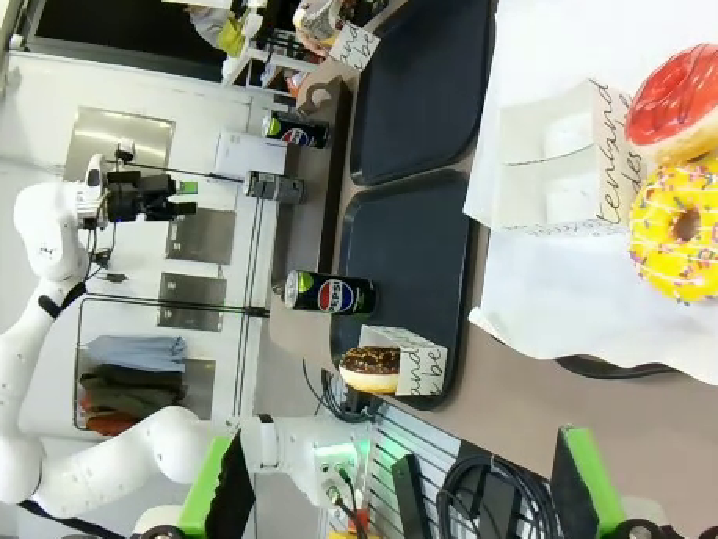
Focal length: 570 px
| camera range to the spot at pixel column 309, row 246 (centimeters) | 100.2 |
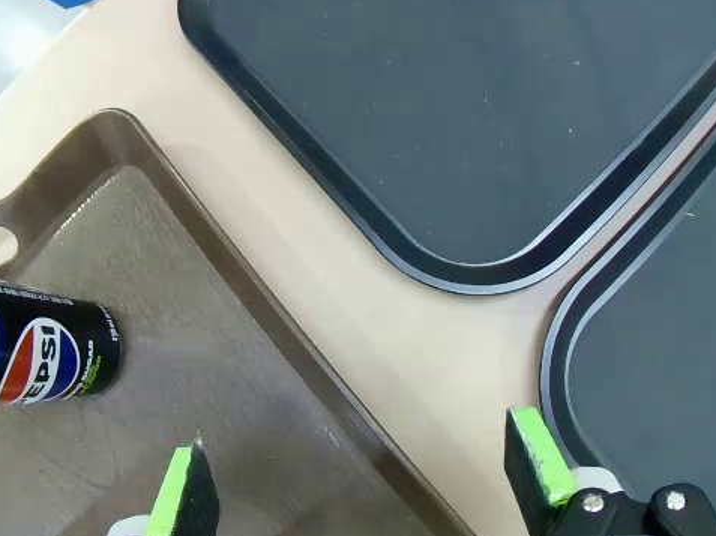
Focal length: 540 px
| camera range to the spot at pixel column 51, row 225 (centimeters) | 27.0 |
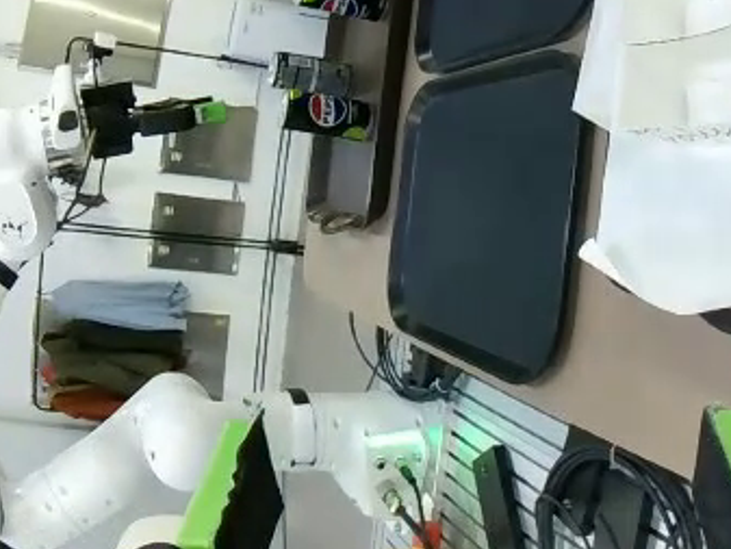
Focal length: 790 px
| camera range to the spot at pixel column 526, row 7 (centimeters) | 63.5 |
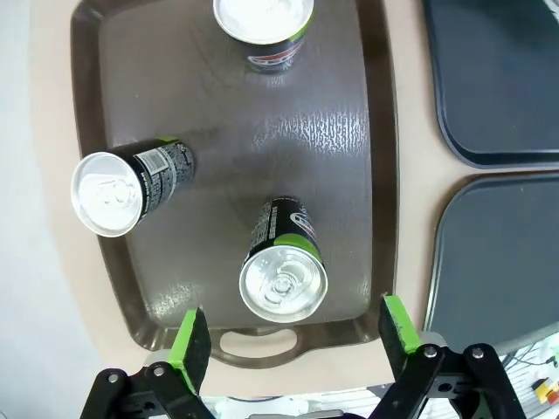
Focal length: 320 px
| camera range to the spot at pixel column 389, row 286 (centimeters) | 30.2 |
